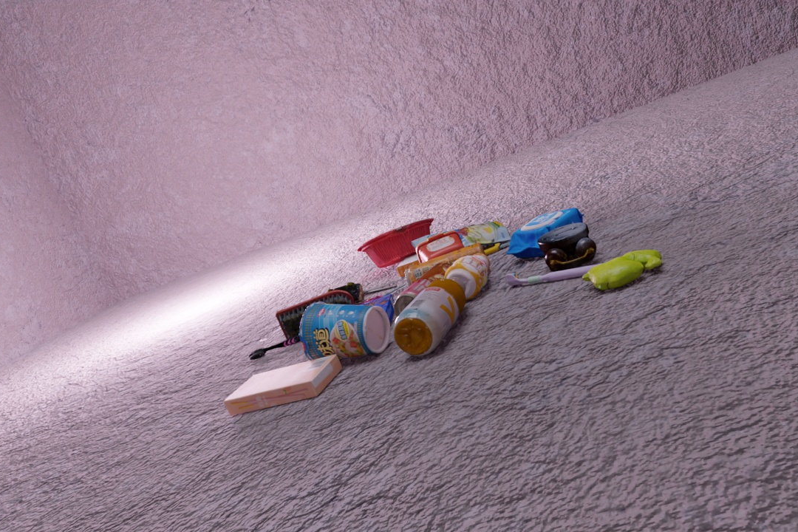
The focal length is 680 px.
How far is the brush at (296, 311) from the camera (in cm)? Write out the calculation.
Edge pixels: (279, 326), (352, 295)
Actual size across the view ≈ 15.0 cm
Size in pixels = sqrt((352 - 279)^2 + (326 - 295)^2) = 79 px
Depth = focal length * actual size / size in pixels = 680 * 15.0 / 79 = 129.1 cm
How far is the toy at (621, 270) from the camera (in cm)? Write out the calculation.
Edge pixels: (585, 280), (659, 252)
Actual size across the view ≈ 10.6 cm
Size in pixels = sqrt((659 - 585)^2 + (280 - 252)^2) = 79 px
Depth = focal length * actual size / size in pixels = 680 * 10.6 / 79 = 91.2 cm
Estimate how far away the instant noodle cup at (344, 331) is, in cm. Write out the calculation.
Edge pixels: (299, 332), (391, 328)
Actual size across the view ≈ 13.9 cm
Size in pixels = sqrt((391 - 299)^2 + (332 - 328)^2) = 92 px
Depth = focal length * actual size / size in pixels = 680 * 13.9 / 92 = 102.7 cm
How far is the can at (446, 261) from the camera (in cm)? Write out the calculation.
Edge pixels: (402, 275), (484, 249)
Actual size across the view ≈ 15.6 cm
Size in pixels = sqrt((484 - 402)^2 + (275 - 249)^2) = 86 px
Depth = focal length * actual size / size in pixels = 680 * 15.6 / 86 = 123.3 cm
